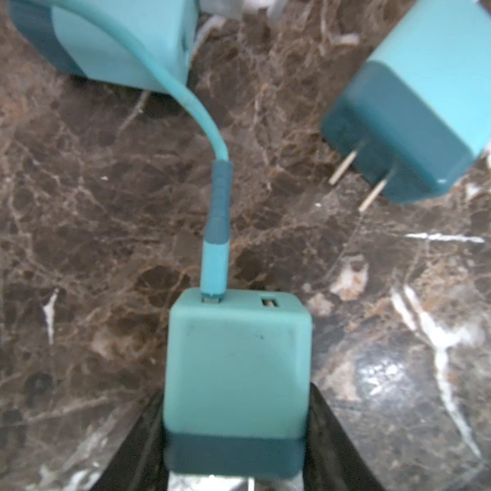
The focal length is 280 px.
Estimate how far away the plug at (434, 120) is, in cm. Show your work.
Actual size ≈ 4.0 cm
Edges: (366, 61), (477, 157)
Size in the image = sqrt((477 - 366)^2 + (157 - 61)^2) = 147 px
Depth = focal length * actual size / size in the image = 280 * 4.0 / 147 = 7.6 cm
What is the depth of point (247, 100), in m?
0.100
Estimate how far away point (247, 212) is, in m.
0.101
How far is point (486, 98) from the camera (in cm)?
7.6
